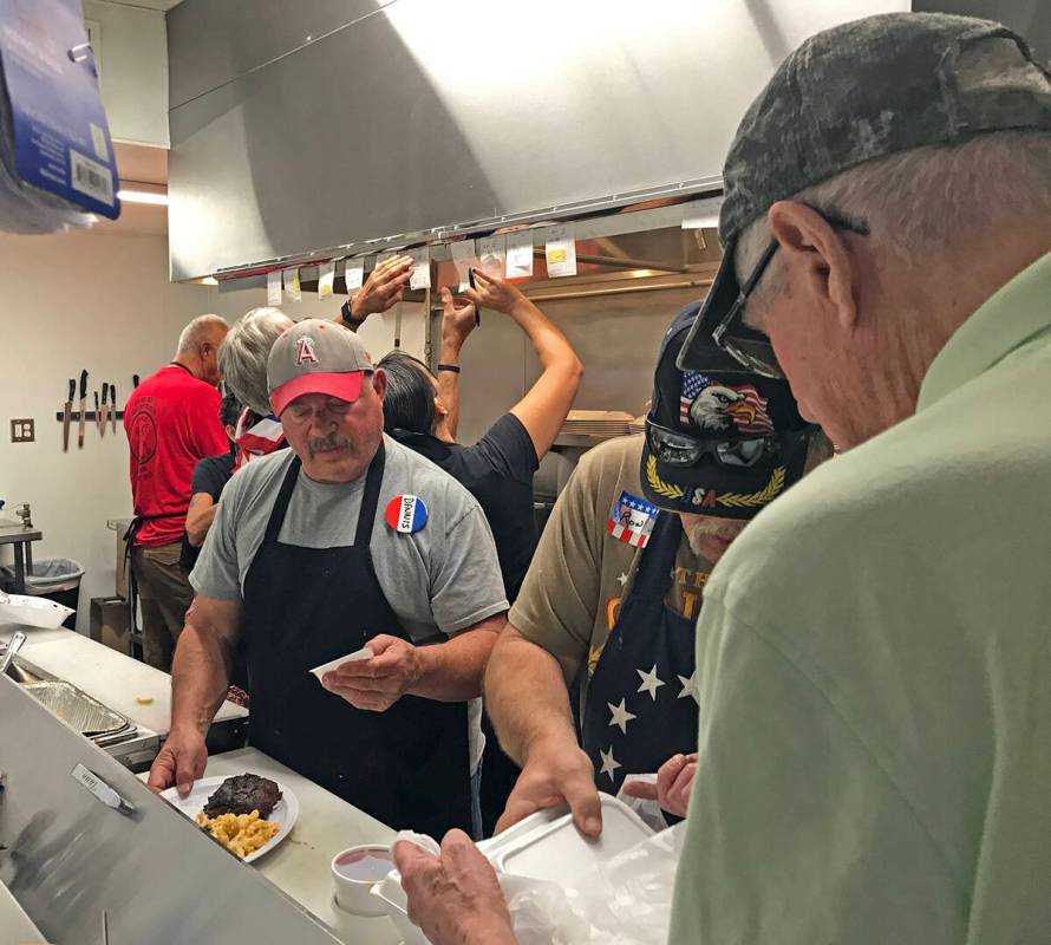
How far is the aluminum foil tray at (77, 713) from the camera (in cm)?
212.3
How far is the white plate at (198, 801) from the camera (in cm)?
172.9
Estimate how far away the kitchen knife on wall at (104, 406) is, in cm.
652.0
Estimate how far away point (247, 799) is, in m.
1.699
